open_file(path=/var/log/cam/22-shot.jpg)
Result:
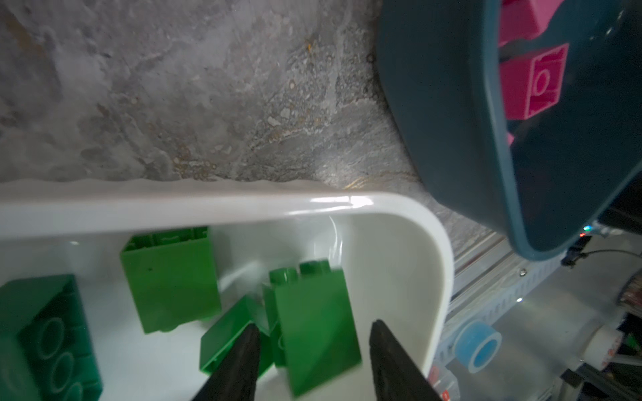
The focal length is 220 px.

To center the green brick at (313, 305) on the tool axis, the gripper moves 0.0cm to the right and 1.4cm up.
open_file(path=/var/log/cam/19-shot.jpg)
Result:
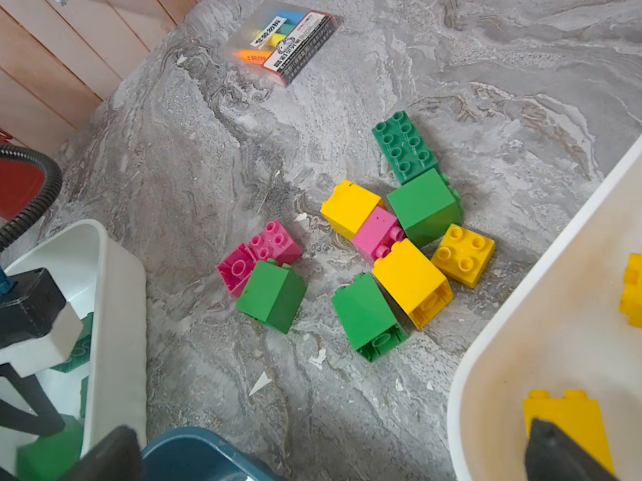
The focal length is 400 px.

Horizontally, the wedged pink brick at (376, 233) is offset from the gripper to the right.
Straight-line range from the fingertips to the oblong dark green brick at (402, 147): 25.5cm.
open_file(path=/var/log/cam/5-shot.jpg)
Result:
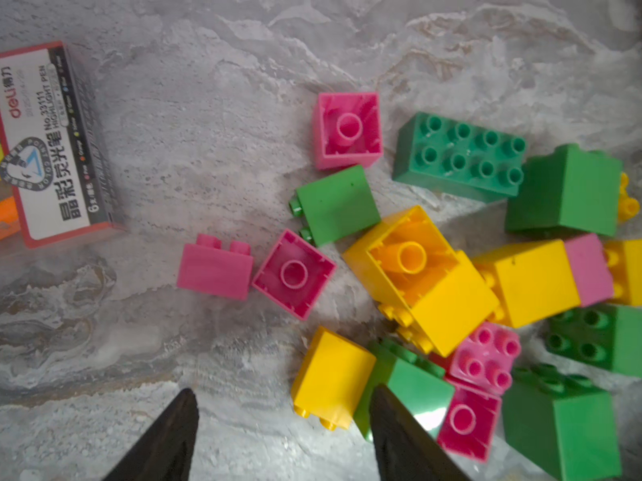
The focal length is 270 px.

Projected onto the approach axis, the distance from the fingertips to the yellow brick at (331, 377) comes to 3.5cm.
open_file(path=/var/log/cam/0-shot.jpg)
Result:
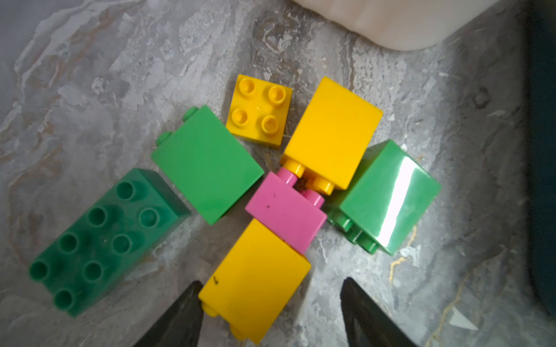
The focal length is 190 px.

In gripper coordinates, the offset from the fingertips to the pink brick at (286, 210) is 0.7cm to the right, 3.8cm up and 0.8cm forward.
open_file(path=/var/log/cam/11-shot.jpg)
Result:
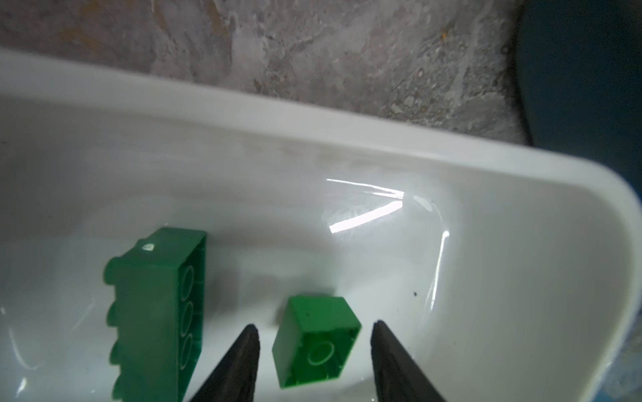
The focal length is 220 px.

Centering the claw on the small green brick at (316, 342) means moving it 0.2cm to the right and 0.6cm down.
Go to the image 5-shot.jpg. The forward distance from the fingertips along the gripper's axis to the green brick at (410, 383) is 2.5cm.
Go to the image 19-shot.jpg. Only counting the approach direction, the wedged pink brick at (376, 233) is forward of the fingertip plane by 18.1cm.
